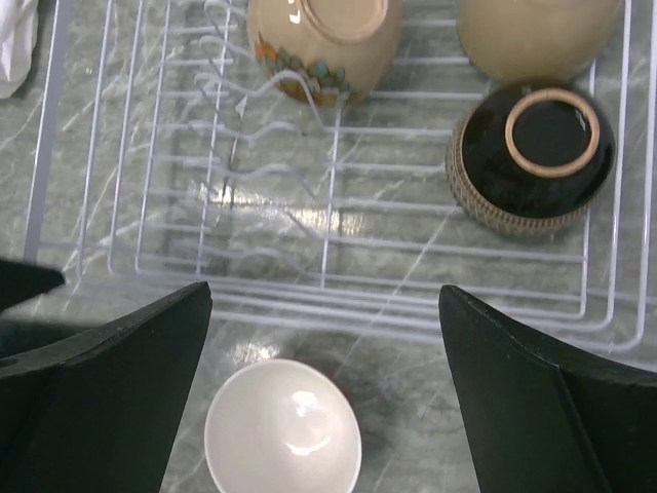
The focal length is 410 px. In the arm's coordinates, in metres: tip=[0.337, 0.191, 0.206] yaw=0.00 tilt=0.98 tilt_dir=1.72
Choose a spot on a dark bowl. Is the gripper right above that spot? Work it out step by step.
Dark bowl: pixel (530, 161)
Where the gripper would land: (382, 288)
Error right in the picture ~ 0.100 m
Error up in the picture ~ 0.077 m
Picture right, in the arm's axes = (cos(yaw), sin(yaw)) = (cos(0.00), sin(0.00)) = (1.000, 0.000)
Picture up, in the arm's axes = (-sin(yaw), cos(yaw)) = (0.000, 1.000)
Move = error right * picture right + error up * picture up = 0.100 * (1.000, 0.000) + 0.077 * (0.000, 1.000) = (0.100, 0.077) m
New position = tip + move = (0.337, 0.191) + (0.100, 0.077) = (0.437, 0.268) m
Distance to move = sqrt(0.100**2 + 0.077**2) = 0.126 m
Lined up (within 0.02 m)? 0.126 >= 0.02, so no
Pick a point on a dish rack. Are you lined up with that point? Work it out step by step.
Dish rack: pixel (318, 220)
Where the gripper would land: (382, 288)
Error right in the picture ~ -0.054 m
Error up in the picture ~ 0.058 m
Picture right, in the arm's axes = (cos(yaw), sin(yaw)) = (cos(0.00), sin(0.00)) = (1.000, 0.000)
Picture up, in the arm's axes = (-sin(yaw), cos(yaw)) = (0.000, 1.000)
Move = error right * picture right + error up * picture up = -0.054 * (1.000, 0.000) + 0.058 * (0.000, 1.000) = (-0.054, 0.058) m
New position = tip + move = (0.337, 0.191) + (-0.054, 0.058) = (0.283, 0.249) m
Distance to move = sqrt((-0.054)**2 + 0.058**2) = 0.079 m
Lined up (within 0.02 m)? 0.079 >= 0.02, so no
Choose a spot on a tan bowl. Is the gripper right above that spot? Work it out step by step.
Tan bowl: pixel (339, 43)
Where the gripper would land: (382, 288)
Error right in the picture ~ -0.014 m
Error up in the picture ~ 0.154 m
Picture right, in the arm's axes = (cos(yaw), sin(yaw)) = (cos(0.00), sin(0.00)) = (1.000, 0.000)
Picture up, in the arm's axes = (-sin(yaw), cos(yaw)) = (0.000, 1.000)
Move = error right * picture right + error up * picture up = -0.014 * (1.000, 0.000) + 0.154 * (0.000, 1.000) = (-0.014, 0.154) m
New position = tip + move = (0.337, 0.191) + (-0.014, 0.154) = (0.323, 0.345) m
Distance to move = sqrt((-0.014)**2 + 0.154**2) = 0.155 m
Lined up (within 0.02 m)? 0.155 >= 0.02, so no
